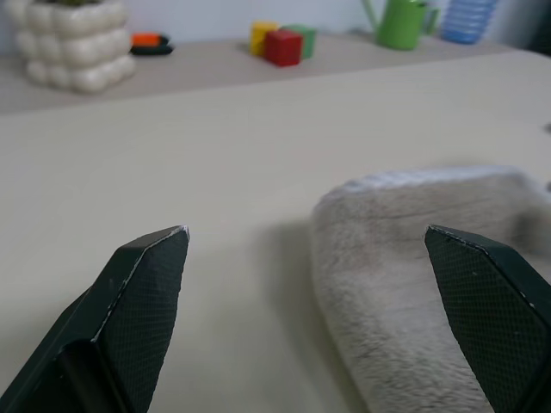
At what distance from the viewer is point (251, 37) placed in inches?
18.50

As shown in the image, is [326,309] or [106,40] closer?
[326,309]

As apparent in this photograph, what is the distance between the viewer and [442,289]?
9.3 cm

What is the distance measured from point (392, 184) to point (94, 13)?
318 mm

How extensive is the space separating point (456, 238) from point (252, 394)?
0.090m

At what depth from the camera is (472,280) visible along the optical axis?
0.257 ft

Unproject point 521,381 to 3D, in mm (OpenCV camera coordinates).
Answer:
(46, 32, 62)

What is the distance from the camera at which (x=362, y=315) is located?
13.7cm

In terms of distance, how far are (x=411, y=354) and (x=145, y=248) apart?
0.347 feet

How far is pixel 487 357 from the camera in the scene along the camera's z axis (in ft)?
0.236

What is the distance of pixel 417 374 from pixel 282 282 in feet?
0.226

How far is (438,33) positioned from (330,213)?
0.718 meters

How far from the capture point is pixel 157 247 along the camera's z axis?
0.079 meters

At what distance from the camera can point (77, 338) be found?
0.055m

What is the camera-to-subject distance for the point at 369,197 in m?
0.151

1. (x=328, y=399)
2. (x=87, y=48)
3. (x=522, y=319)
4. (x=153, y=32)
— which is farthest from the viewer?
(x=153, y=32)

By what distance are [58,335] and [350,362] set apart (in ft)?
0.342

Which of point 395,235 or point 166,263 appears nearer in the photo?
point 166,263

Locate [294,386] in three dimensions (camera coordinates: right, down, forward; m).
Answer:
(0.008, 0.068, 0.128)

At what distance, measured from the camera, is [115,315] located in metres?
0.060

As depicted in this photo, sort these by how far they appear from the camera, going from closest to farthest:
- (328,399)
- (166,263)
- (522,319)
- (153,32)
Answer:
(522,319) → (166,263) → (328,399) → (153,32)

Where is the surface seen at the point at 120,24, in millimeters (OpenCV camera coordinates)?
(-158, -189, 344)
